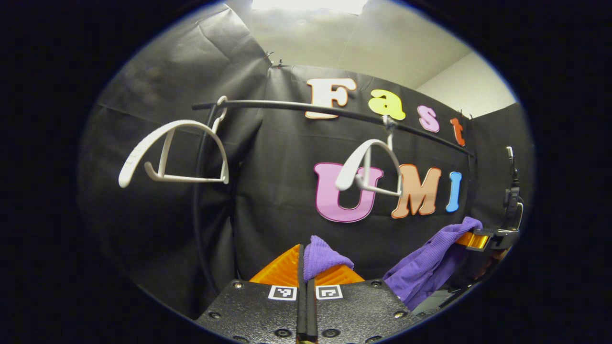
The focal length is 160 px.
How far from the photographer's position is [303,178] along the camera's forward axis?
0.643 metres

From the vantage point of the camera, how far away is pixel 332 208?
63.9 cm

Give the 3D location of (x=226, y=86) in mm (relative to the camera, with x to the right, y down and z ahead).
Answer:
(-278, -354, 404)

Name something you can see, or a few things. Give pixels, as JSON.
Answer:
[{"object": "purple garment", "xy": [420, 272]}, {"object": "bare hangers", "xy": [177, 153]}]

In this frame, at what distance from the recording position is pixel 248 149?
0.625 metres

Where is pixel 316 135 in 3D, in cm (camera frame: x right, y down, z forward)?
(4.8, -19.7, 65.4)

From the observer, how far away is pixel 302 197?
0.636m

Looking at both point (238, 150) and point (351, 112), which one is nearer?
point (351, 112)

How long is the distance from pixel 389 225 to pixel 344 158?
1.400 feet

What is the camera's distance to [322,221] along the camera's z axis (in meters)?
0.628

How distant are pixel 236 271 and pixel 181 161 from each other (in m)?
0.638

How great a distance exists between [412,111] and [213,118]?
3.120 ft

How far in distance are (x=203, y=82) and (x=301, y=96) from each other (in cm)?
50.7

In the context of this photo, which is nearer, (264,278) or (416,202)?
(264,278)

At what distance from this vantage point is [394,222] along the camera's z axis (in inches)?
24.35

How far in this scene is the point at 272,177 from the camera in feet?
2.088

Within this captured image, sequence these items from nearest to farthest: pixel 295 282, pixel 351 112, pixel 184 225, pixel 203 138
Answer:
pixel 295 282 < pixel 203 138 < pixel 351 112 < pixel 184 225

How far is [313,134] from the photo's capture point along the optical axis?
0.655 meters
